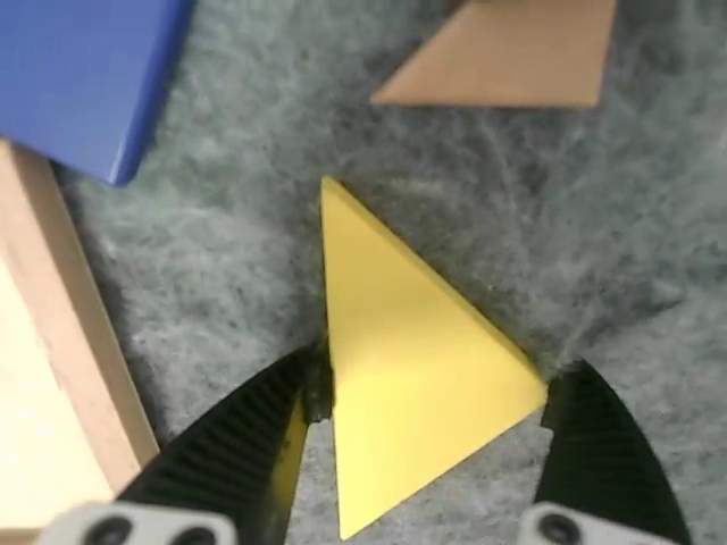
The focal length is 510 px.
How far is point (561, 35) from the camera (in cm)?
7.5
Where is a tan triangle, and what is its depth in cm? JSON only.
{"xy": [503, 51], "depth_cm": 7.6}
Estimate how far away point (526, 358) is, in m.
0.114
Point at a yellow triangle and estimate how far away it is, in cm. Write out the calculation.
Pixel: (433, 383)
Edges: (332, 358), (516, 348)
Span in pixels = √((516 - 332)² + (358 - 348)²) = 184 px
Real span ≈ 3.9 cm
Depth = focal length × real span / span in pixels = 510 × 3.9 / 184 = 10.8 cm
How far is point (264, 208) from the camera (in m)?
0.099
